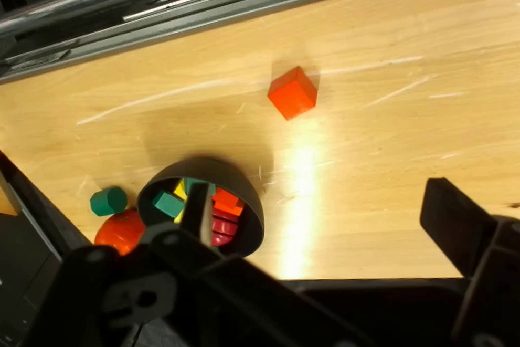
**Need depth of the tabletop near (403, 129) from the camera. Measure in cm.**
About 42.1 cm.

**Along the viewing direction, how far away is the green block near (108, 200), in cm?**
About 57.4 cm.

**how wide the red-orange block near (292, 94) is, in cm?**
About 4.5 cm.

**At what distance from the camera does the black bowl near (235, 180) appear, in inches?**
About 19.1 in.

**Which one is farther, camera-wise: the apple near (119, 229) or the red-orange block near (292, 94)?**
The apple.

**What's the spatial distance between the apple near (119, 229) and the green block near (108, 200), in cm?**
About 5.0 cm.

